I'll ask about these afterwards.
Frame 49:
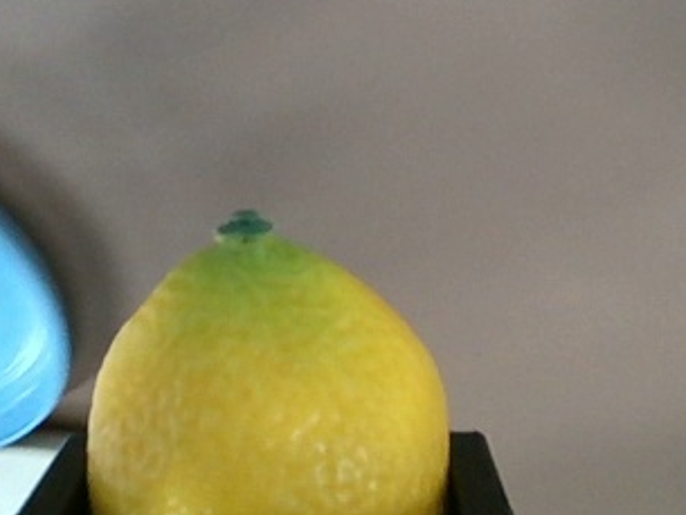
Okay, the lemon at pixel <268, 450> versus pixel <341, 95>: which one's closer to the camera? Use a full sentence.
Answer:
Comparing the lemon at pixel <268, 450> and pixel <341, 95>, the smaller distance from the camera belongs to the lemon at pixel <268, 450>.
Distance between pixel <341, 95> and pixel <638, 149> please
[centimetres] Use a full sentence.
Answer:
The direct distance between pixel <341, 95> and pixel <638, 149> works out to 10.8cm.
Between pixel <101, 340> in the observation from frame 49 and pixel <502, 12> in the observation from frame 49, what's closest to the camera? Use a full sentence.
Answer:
Comparing pixel <101, 340> in the observation from frame 49 and pixel <502, 12> in the observation from frame 49, the smaller distance from the camera belongs to pixel <502, 12> in the observation from frame 49.
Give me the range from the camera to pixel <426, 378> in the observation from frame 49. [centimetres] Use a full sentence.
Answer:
The distance between the camera and pixel <426, 378> in the observation from frame 49 comes out to 14.9cm.
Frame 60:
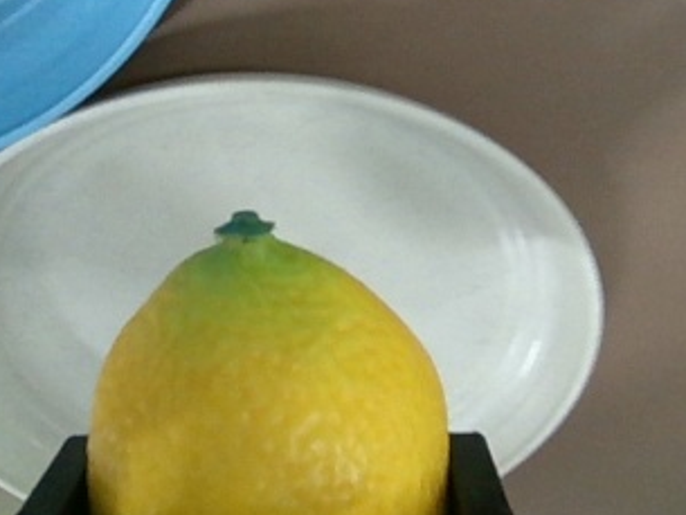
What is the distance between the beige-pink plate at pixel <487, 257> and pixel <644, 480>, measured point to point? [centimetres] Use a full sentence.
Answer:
The beige-pink plate at pixel <487, 257> and pixel <644, 480> are 15.1cm apart.
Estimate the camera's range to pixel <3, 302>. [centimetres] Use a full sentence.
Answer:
The camera sees pixel <3, 302> at a depth of 25.7cm.
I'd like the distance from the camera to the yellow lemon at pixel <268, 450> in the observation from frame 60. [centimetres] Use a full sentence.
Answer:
Along the camera's viewing axis, the yellow lemon at pixel <268, 450> in the observation from frame 60 is 12.4cm out.
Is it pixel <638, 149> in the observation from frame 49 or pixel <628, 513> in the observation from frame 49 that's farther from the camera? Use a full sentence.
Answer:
Between pixel <638, 149> in the observation from frame 49 and pixel <628, 513> in the observation from frame 49, the greater distance from the camera belongs to pixel <628, 513> in the observation from frame 49.
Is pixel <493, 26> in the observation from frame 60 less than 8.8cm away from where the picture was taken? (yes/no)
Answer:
No
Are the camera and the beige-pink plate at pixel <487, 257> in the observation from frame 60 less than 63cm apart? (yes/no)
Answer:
Yes
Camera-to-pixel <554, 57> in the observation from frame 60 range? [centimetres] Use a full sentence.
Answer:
The z-distance from the camera to pixel <554, 57> in the observation from frame 60 is 22.4cm.
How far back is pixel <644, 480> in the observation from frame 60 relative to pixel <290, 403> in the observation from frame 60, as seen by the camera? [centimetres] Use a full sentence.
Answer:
Behind pixel <290, 403> in the observation from frame 60, at a greater camera distance, sits pixel <644, 480> in the observation from frame 60, by 22.9cm.
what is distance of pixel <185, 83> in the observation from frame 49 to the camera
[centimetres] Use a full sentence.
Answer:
The distance between the camera and pixel <185, 83> in the observation from frame 49 comes out to 31.3cm.
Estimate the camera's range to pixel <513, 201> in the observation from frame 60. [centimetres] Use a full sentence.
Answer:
Along the camera's viewing axis, pixel <513, 201> in the observation from frame 60 is 24.1cm out.
